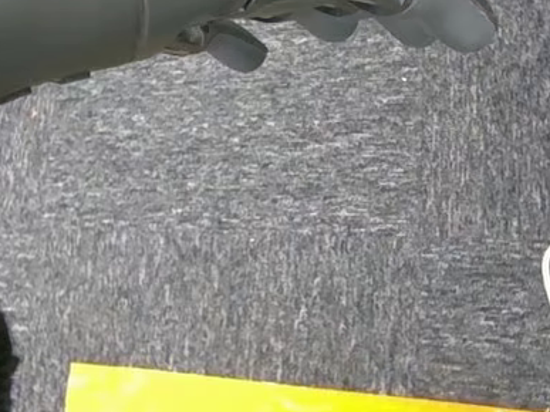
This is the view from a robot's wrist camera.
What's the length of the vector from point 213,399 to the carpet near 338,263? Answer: 227 millimeters
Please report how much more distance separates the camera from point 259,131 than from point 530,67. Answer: 114 millimeters
